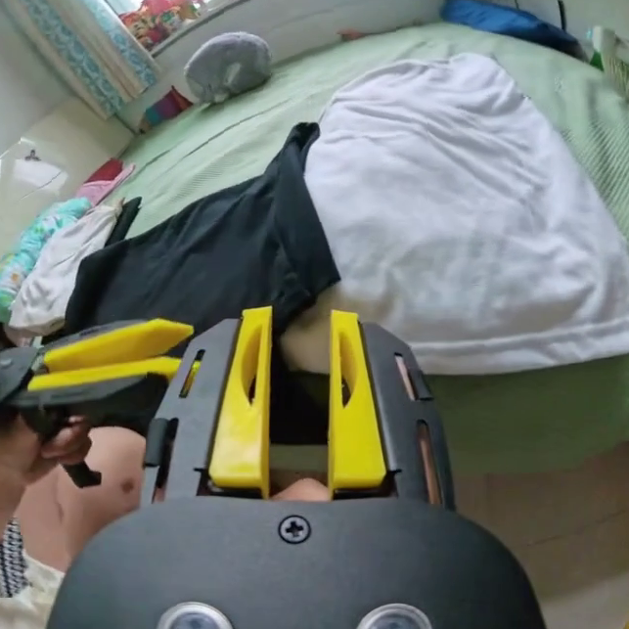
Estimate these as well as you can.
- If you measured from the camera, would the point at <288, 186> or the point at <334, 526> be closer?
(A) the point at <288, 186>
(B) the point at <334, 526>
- B
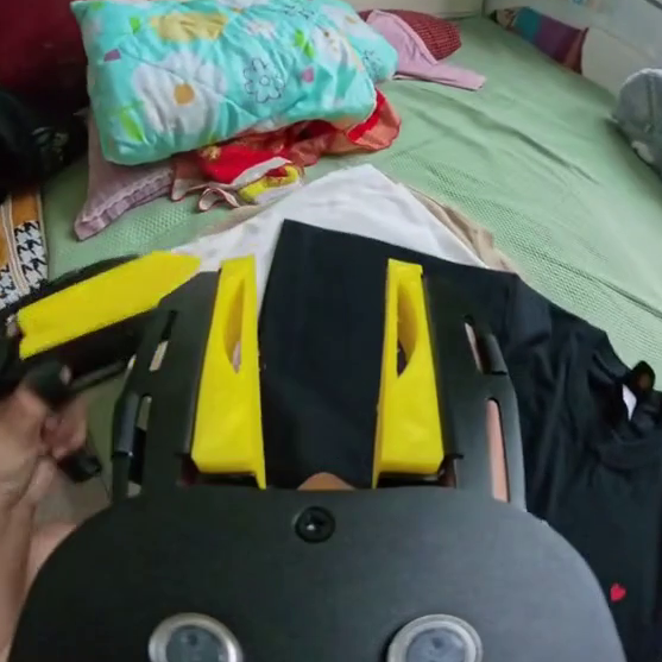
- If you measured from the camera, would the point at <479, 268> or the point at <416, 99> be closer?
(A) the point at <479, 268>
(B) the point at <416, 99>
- A
